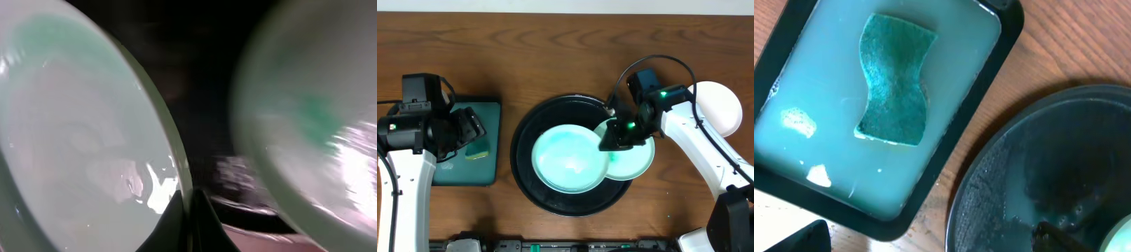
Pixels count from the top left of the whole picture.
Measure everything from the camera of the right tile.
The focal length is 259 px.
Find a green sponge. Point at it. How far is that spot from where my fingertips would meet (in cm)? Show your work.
Where the fingertips would meet: at (928, 234), depth ≈ 9.5 cm
Green sponge: at (893, 79), depth ≈ 24.6 cm
Ahead = object depth − fingertip depth = 24.6 − 9.5 = 15.1 cm
Right of the fingertips ≈ -3.5 cm
Down from the fingertips ≈ -9.4 cm
Distance = √(ahead² + right² + down²) = √(15.1² + (-3.5)² + (-9.4)²) = 18.1 cm
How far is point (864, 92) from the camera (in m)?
0.263
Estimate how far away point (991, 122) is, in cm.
30.1
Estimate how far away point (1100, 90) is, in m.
0.305
